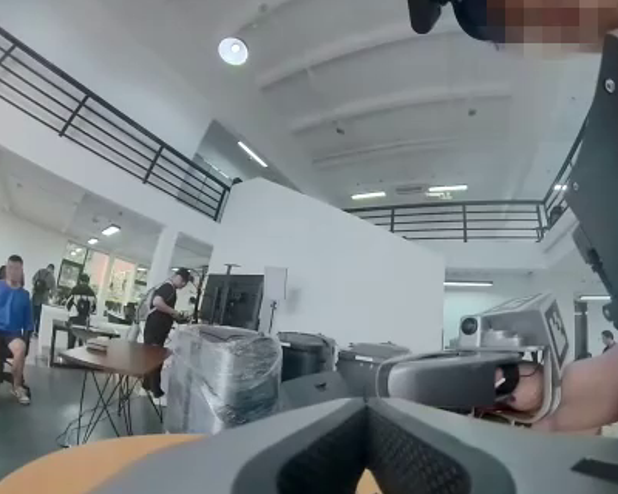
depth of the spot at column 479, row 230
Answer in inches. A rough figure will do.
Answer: 183
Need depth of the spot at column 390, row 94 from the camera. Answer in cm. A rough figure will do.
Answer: 577
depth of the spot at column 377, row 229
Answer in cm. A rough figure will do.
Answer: 369
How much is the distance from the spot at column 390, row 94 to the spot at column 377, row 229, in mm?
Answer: 4673
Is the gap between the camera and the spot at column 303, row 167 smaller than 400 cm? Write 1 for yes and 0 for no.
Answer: 0
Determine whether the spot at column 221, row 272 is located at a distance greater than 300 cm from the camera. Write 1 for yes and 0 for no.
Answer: 1
